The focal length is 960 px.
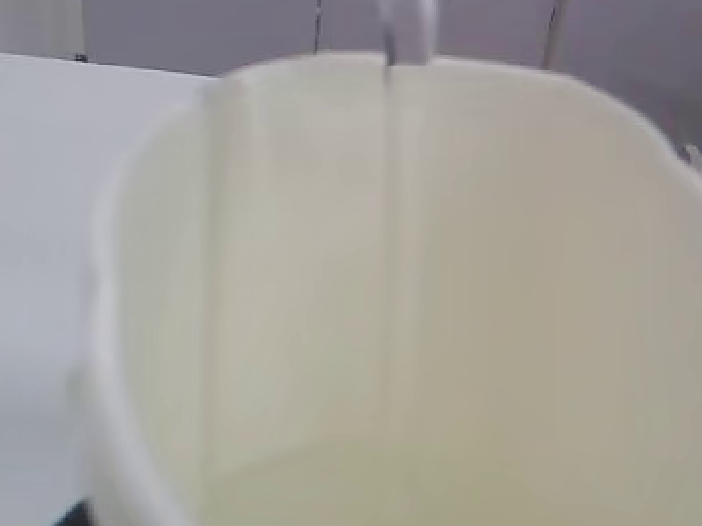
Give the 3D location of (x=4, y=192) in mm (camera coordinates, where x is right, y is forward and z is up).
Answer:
(-147, 413, 30)

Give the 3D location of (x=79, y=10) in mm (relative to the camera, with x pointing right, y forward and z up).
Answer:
(-415, 1477, 385)

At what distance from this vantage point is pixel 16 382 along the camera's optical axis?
31.1cm

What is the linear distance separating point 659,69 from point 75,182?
1.558 metres

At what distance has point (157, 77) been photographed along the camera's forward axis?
538 mm

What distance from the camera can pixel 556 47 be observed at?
1702 mm

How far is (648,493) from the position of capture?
0.098 meters

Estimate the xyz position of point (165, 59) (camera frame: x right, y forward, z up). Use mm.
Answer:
(-303, 1574, 332)

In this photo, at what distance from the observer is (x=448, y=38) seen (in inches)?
64.98

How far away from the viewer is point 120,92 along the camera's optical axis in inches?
20.29

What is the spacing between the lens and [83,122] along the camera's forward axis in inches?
18.94

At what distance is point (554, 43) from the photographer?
169.2 cm

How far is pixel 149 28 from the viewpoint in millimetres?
1542
